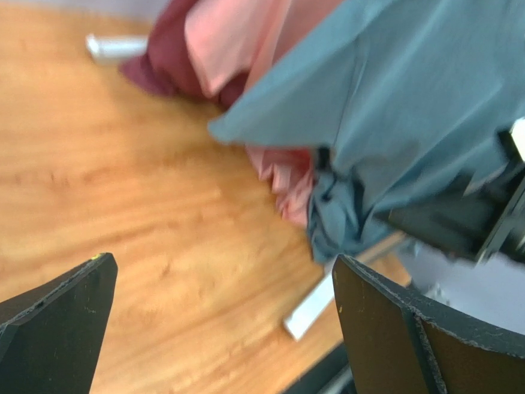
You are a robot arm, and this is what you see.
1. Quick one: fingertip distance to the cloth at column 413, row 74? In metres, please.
~0.448 metres
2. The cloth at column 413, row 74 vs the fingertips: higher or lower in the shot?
higher
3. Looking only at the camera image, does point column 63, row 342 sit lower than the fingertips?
yes
